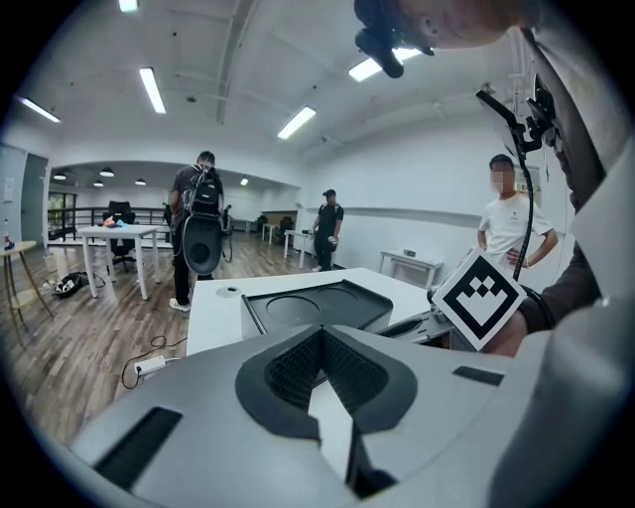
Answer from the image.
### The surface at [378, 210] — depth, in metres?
2.651 m

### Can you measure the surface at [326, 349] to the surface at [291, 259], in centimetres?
366.4 cm

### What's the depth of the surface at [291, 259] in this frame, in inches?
145.2 in

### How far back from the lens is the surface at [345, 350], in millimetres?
76 mm

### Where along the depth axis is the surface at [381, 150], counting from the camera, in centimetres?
242.6 cm

